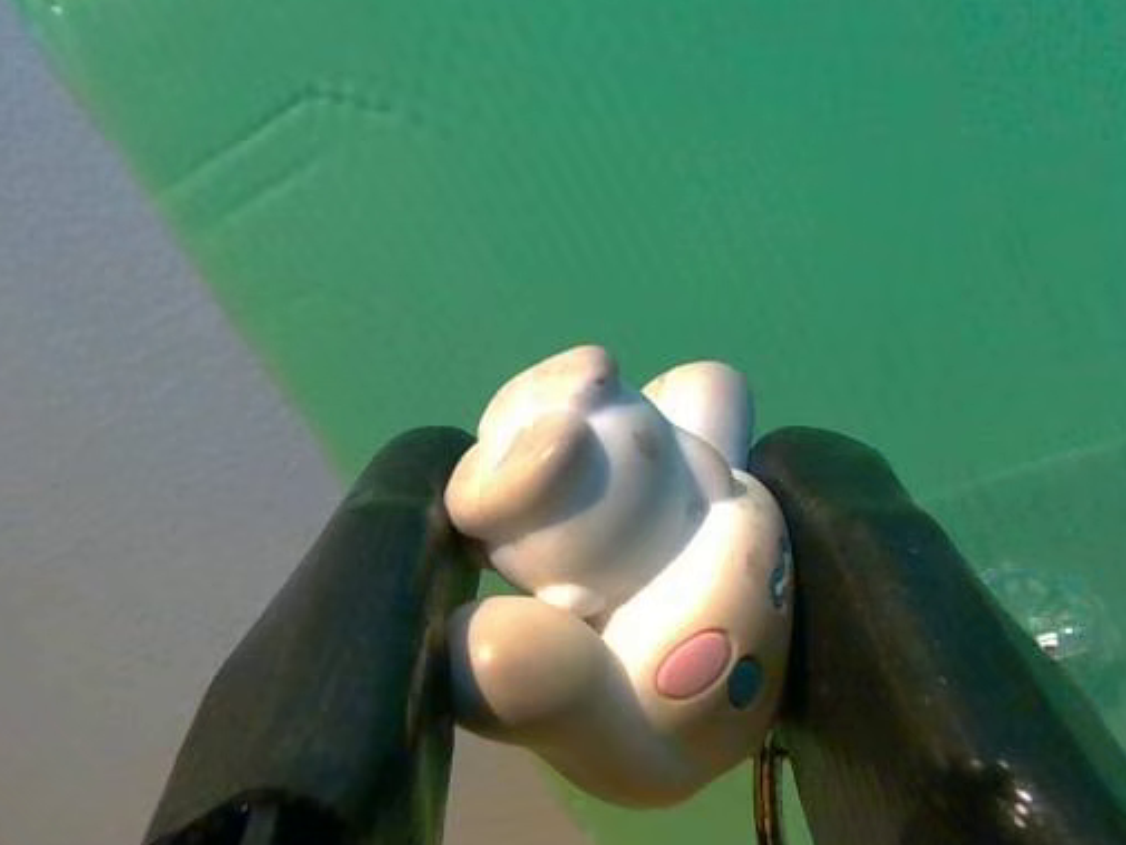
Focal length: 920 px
- Suppose the image is mirrored across its horizontal midline. Is the green board at pixel (881, 134) then right or left of centre?
- right
- To set a sponge in the opposite half of the image from the green board at pixel (881, 134), should the robot put it in the left or right half?
- left
